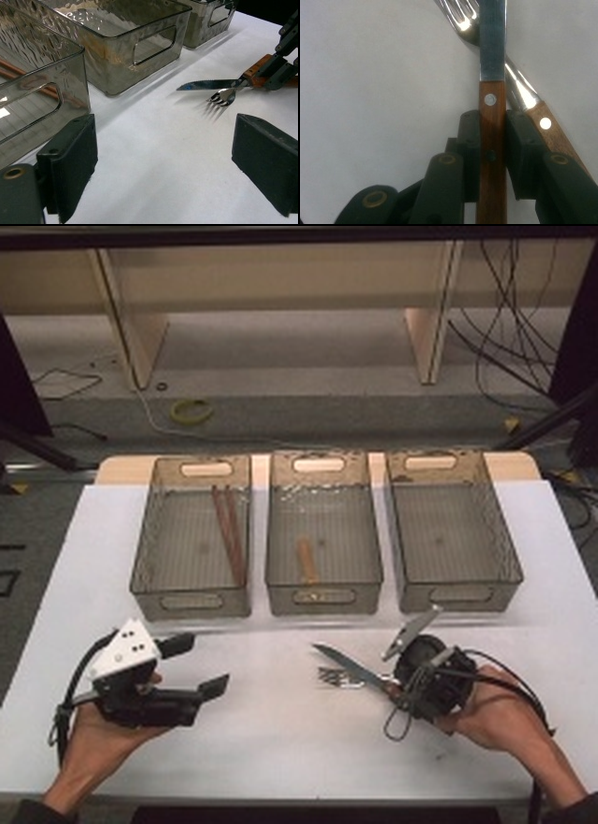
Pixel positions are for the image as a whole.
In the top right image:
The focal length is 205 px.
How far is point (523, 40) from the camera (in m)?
0.123
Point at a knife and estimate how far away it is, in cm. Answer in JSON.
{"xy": [493, 141], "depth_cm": 8.7}
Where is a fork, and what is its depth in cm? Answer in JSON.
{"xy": [530, 100], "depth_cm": 9.8}
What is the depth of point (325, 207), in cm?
11.5
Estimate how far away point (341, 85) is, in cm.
12.0
